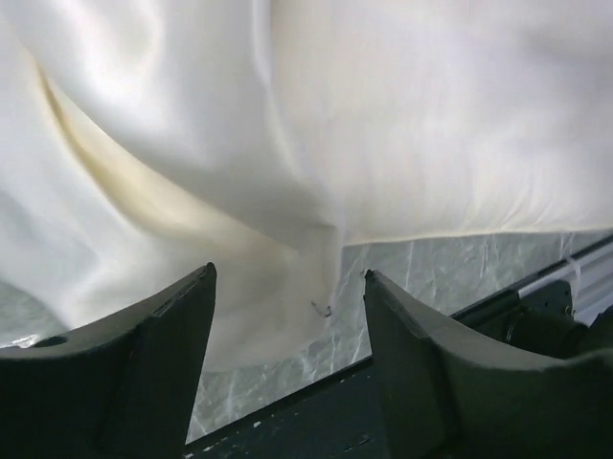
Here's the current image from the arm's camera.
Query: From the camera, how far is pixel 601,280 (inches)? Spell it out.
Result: nineteen inches
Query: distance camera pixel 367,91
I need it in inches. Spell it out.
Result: nine inches
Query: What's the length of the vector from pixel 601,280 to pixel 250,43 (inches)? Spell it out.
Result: twenty-one inches
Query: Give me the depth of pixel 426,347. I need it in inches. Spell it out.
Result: three inches
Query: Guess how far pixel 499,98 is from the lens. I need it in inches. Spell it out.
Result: eleven inches
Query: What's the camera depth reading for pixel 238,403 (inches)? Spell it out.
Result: eleven inches
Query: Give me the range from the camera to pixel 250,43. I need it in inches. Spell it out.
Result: seven inches
